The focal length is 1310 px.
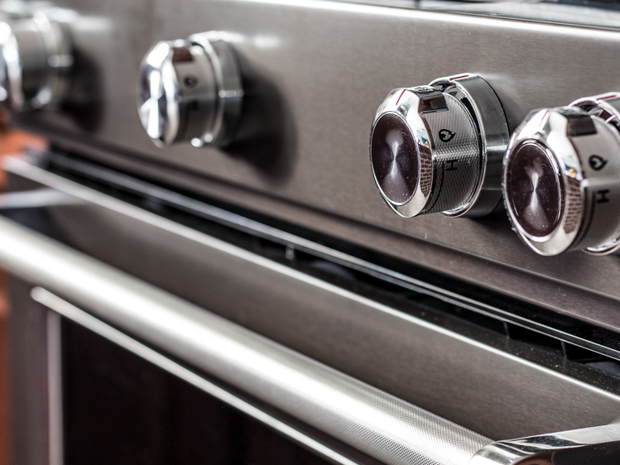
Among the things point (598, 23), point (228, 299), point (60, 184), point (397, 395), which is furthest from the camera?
point (60, 184)

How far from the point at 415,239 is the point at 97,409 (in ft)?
1.14

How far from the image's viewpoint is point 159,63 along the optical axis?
23.1 inches

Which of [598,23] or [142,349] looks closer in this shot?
[598,23]

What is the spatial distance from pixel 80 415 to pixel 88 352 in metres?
0.05

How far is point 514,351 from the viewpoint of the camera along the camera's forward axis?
1.47 ft

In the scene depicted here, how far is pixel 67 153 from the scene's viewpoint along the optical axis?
843 mm

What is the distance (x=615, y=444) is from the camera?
1.28 feet

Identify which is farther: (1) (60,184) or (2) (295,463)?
(1) (60,184)

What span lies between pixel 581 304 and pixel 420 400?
0.33ft

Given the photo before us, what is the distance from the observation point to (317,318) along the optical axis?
0.55m

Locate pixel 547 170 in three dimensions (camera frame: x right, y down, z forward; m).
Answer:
(0.07, -0.02, 0.37)

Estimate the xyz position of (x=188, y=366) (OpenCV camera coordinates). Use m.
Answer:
(-0.06, 0.07, 0.66)

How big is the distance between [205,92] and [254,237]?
3.3 inches

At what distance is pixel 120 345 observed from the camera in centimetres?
72

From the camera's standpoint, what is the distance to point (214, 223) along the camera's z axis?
664 millimetres

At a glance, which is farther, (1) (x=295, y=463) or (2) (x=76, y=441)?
(2) (x=76, y=441)

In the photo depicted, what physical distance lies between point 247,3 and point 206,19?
4 centimetres

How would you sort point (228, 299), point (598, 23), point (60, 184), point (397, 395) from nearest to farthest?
point (598, 23) < point (397, 395) < point (228, 299) < point (60, 184)

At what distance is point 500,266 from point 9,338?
1.64ft

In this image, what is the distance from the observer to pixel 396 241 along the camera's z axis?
0.50 m

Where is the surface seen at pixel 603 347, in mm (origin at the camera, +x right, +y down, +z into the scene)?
(93, 37, 419)

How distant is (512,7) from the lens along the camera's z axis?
0.47 meters
